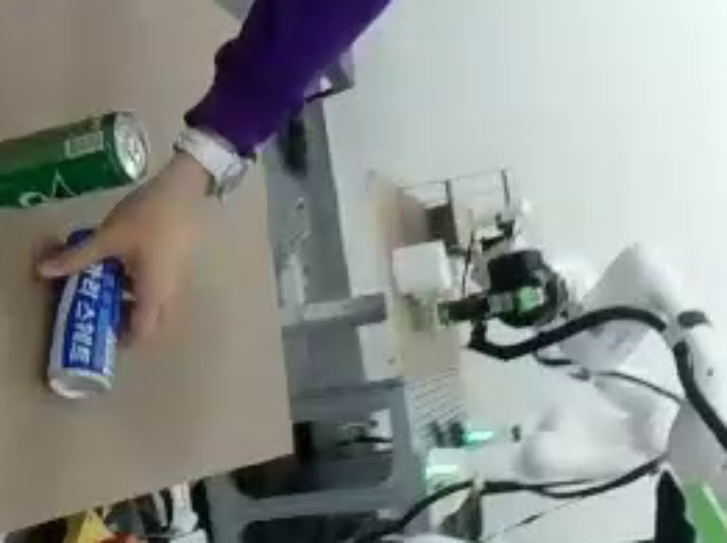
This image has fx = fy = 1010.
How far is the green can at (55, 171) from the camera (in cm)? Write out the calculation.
Actual size ~ 4.7 cm
Endpoints: (47, 133), (62, 198)
Apparent size = sqrt((62 - 47)**2 + (198 - 133)**2) = 67 px
Distance from the camera = focal length * actual size / apparent size = 1010 * 4.7 / 67 = 70.9 cm
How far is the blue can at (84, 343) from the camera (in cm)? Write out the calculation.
Actual size ~ 10.6 cm
Endpoints: (78, 395), (94, 266)
Apparent size = sqrt((94 - 78)**2 + (395 - 266)**2) = 130 px
Distance from the camera = focal length * actual size / apparent size = 1010 * 10.6 / 130 = 82.4 cm
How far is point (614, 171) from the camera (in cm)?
413.2
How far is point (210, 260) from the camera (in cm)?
114.9
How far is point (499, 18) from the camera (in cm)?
431.1
